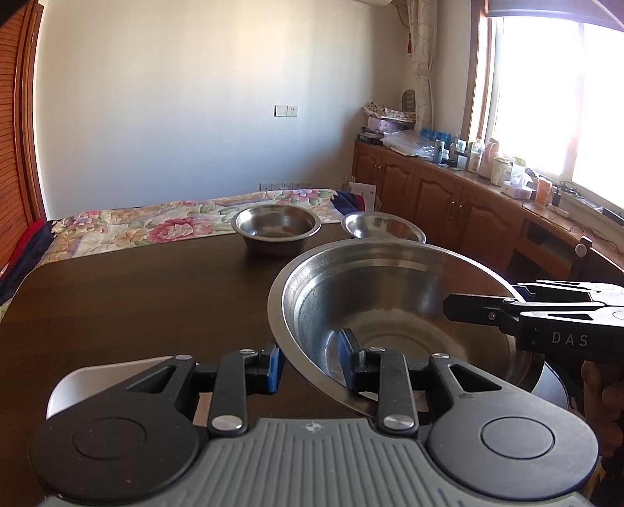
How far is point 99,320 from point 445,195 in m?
1.572

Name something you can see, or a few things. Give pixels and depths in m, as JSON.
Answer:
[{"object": "large steel basin", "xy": [389, 307], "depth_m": 0.216}, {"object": "dark bench", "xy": [136, 304], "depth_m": 0.299}]

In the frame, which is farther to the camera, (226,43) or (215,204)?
(226,43)

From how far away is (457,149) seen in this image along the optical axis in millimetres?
1589

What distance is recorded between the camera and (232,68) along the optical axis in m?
1.580

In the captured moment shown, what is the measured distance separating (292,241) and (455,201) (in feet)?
4.257

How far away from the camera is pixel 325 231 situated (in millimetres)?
498

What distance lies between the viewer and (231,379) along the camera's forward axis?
0.251ft

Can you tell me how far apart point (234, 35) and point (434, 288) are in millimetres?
2136

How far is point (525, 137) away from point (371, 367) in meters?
1.963

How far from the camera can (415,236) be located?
44.3 centimetres

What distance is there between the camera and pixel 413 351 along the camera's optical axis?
196 mm

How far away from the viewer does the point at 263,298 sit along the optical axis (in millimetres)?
334

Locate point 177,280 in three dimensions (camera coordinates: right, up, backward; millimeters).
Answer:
(-177, -14, -345)

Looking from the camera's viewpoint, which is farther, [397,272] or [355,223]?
[355,223]

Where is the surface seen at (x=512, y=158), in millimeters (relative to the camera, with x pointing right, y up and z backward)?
(1101, 623, -1251)

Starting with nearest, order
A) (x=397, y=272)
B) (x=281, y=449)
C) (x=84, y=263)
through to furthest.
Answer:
(x=281, y=449)
(x=397, y=272)
(x=84, y=263)

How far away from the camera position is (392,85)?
2010 mm
